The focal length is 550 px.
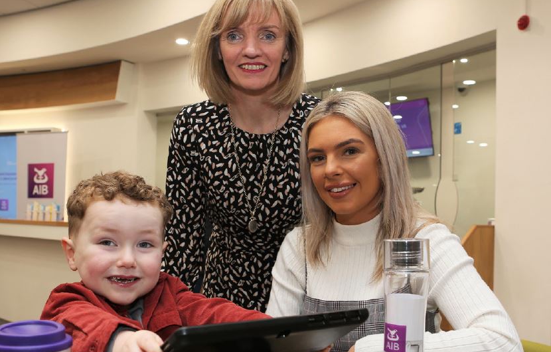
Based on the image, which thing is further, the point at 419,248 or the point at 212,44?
the point at 212,44

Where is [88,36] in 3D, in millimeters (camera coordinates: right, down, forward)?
(-2468, -1845, 7246)

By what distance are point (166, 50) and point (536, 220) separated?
5.17 m

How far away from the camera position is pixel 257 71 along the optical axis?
1.79 m

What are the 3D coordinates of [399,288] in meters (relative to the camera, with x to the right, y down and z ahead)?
(0.18, 0.16, 0.79)

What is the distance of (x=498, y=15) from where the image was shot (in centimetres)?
399

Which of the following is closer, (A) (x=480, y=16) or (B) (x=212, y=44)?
(B) (x=212, y=44)

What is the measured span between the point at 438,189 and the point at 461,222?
1.28 ft

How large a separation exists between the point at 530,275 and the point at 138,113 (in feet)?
19.0

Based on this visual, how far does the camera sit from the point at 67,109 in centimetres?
852

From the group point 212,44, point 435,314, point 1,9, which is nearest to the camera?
point 435,314

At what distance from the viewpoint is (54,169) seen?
24.9 ft

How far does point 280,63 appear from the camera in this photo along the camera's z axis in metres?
1.87

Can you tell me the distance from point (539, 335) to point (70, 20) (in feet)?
22.1

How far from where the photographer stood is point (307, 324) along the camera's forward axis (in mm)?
743

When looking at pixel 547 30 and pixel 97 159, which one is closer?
pixel 547 30

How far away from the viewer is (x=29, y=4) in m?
7.69

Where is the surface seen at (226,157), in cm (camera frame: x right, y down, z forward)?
(-17, -6, 190)

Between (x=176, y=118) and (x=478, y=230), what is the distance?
2.61 m

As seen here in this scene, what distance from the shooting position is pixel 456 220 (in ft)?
15.8

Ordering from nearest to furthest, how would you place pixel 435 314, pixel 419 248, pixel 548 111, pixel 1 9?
pixel 419 248, pixel 435 314, pixel 548 111, pixel 1 9

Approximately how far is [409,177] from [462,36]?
315cm

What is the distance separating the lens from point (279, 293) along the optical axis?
1585 millimetres
